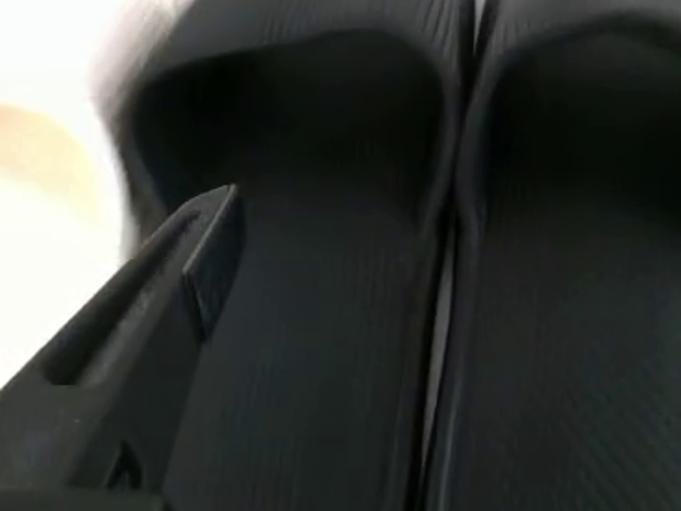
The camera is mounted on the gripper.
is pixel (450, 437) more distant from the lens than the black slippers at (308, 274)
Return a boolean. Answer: False
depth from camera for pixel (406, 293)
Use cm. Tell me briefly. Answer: In camera coordinates, pixel (406, 293) has a depth of 23.3 centimeters.
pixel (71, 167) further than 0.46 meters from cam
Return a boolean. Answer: False
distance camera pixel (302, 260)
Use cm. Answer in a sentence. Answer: The estimated depth of pixel (302, 260) from the camera is 24.2 centimeters.
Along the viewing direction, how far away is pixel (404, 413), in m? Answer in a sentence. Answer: From the viewpoint of this photo, pixel (404, 413) is 0.215 meters away.
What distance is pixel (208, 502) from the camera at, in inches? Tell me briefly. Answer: The distance between the lens and pixel (208, 502) is 8.2 inches.
